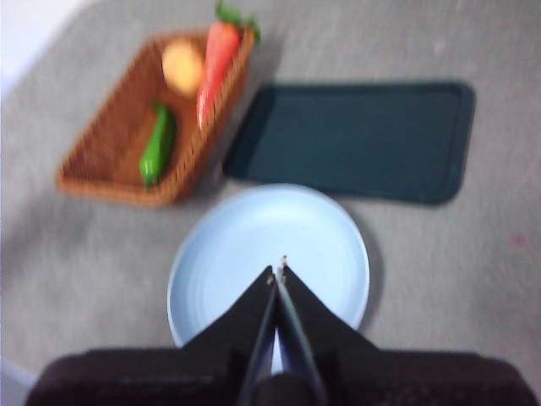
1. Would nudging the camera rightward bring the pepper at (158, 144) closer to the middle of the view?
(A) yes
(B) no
B
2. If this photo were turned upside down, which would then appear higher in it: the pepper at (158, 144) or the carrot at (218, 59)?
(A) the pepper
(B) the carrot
A
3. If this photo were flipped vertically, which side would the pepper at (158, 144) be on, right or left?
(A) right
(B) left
B
